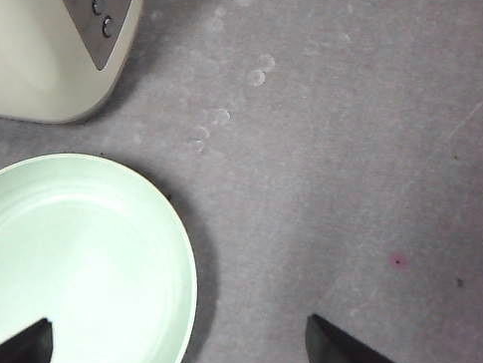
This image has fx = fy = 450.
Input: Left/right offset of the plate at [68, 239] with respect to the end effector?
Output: 82 millimeters left
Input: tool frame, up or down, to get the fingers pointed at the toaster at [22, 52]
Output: up
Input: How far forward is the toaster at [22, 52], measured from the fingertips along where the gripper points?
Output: 185 millimeters
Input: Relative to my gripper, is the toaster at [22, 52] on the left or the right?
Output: left
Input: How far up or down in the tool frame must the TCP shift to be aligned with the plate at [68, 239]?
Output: 58 millimeters down
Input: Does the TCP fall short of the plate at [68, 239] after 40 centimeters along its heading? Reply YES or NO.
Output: NO
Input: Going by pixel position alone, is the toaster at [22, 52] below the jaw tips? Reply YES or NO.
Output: NO
